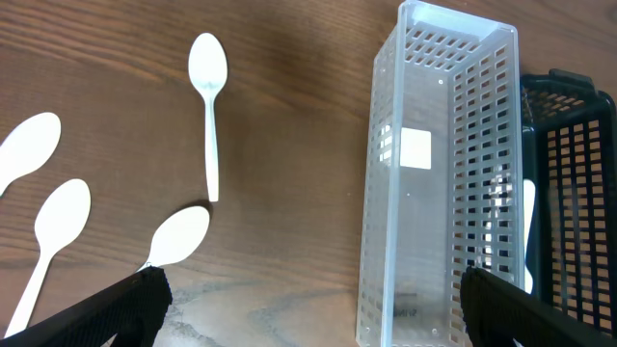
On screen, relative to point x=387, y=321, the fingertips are higher.
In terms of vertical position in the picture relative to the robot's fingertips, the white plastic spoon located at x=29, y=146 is further up.
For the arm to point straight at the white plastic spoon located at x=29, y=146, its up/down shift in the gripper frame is 2.8 cm down.
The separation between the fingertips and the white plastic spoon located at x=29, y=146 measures 31.7 cm.
